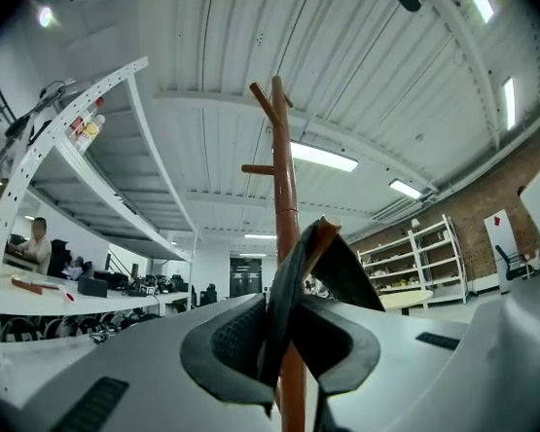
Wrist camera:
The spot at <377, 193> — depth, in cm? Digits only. 294.0
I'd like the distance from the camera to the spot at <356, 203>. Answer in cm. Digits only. 339.0
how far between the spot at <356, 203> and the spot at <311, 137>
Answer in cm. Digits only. 239.0
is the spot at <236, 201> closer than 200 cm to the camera No.
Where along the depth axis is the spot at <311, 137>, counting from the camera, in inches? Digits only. 71.6
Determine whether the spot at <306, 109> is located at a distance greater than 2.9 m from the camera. No.
